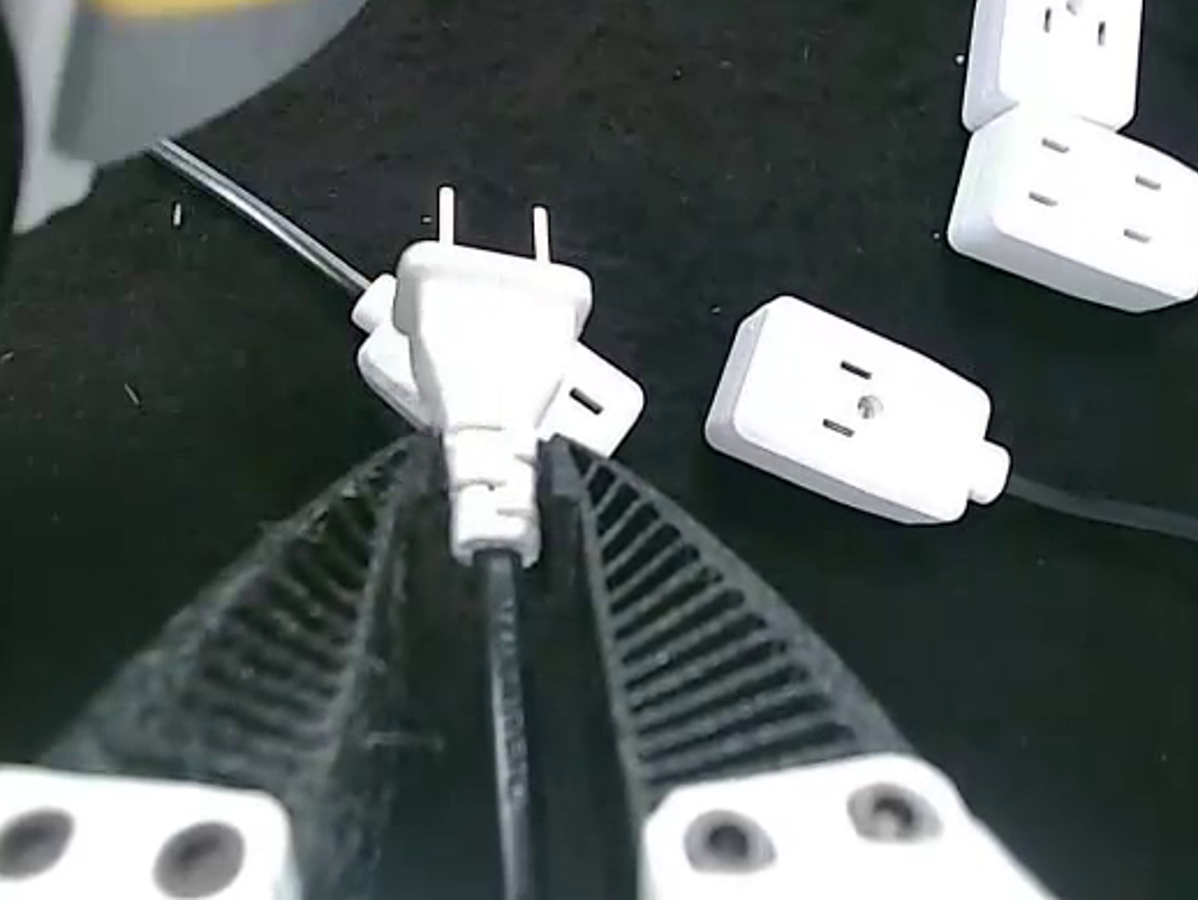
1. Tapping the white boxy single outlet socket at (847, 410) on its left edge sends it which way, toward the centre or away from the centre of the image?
away from the centre
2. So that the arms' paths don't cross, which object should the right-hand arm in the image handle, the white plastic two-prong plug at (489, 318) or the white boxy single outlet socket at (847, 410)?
the white boxy single outlet socket
